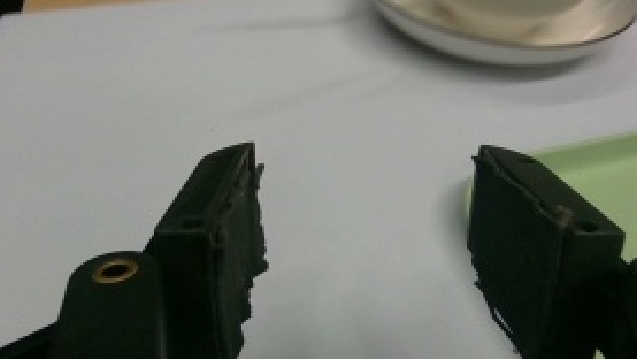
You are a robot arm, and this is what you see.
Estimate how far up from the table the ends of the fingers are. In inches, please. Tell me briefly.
The drop is 3.3 in.
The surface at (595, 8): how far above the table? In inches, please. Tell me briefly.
It's 0.9 in up.
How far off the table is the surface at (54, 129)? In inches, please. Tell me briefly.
It's 0.0 in up.
